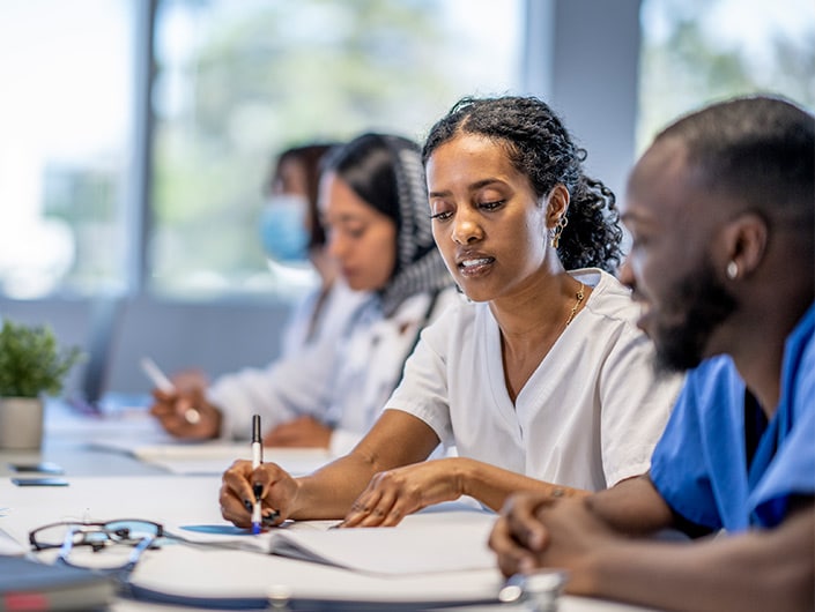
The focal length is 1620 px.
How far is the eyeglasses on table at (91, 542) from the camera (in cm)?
181.4
